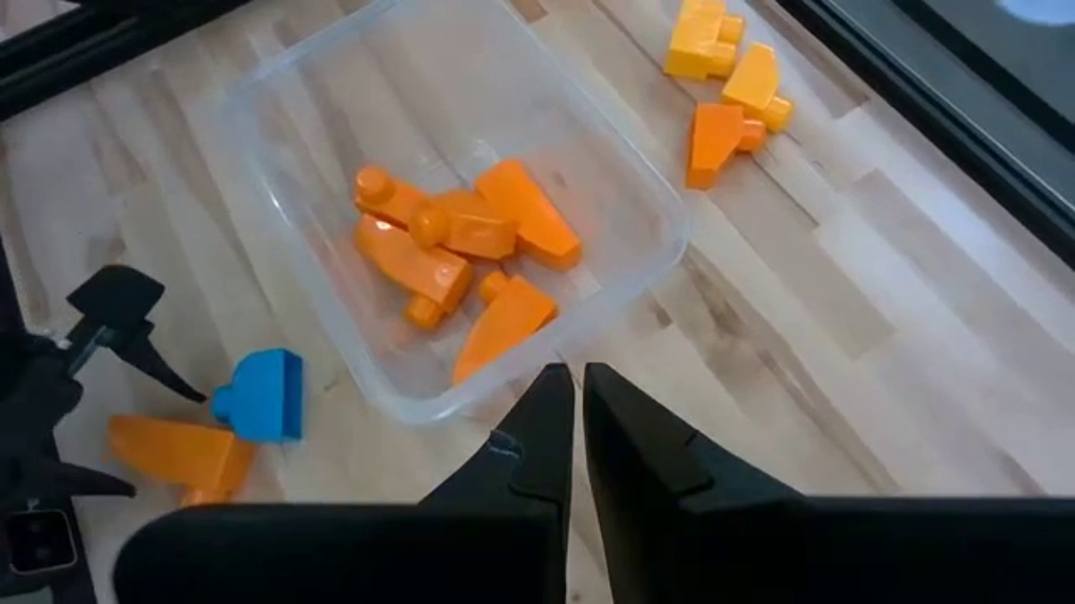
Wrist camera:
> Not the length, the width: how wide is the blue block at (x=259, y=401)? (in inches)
Roughly 2.3 in.
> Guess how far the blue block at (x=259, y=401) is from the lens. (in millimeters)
I'd say 382 mm.
